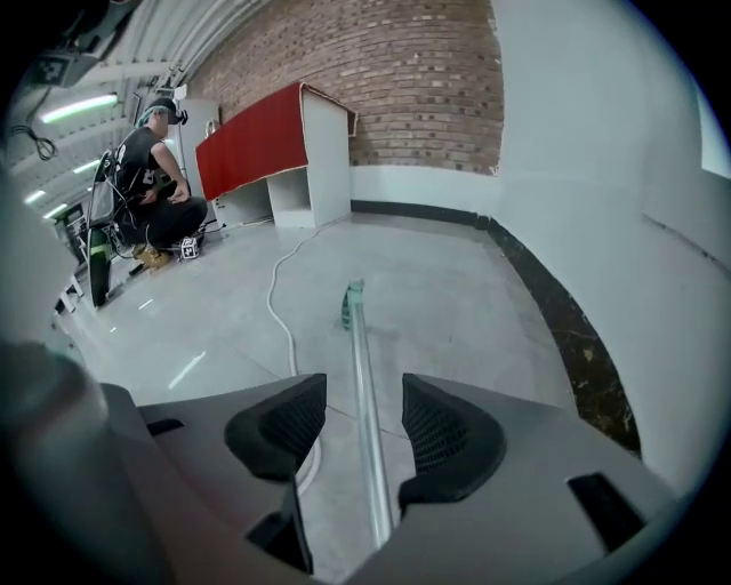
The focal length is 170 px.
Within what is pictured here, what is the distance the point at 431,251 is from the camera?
0.643 m

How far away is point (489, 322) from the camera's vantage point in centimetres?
33.3

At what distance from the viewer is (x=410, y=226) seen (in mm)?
934

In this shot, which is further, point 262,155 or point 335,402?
point 262,155

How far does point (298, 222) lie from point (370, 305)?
2.721 feet

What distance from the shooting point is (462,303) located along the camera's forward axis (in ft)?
1.283

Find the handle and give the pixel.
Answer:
[363,376]

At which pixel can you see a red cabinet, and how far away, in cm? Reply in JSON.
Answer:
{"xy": [268, 142], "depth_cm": 66.2}

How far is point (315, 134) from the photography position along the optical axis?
0.687 metres

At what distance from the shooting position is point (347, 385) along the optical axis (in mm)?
244

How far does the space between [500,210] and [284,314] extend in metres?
1.117

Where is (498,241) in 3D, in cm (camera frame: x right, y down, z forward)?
(67.1, -23.6, 72.5)

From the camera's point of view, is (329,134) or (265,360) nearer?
(265,360)

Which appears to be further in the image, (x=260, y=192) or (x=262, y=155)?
(x=260, y=192)

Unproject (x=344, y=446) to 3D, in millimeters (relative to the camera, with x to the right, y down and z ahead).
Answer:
(-25, 199, 173)

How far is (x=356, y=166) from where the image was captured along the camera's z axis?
1.124 meters

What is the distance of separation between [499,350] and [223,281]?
0.793 meters

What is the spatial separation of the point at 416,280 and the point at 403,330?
0.194 m

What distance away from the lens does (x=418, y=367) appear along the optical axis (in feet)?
0.866
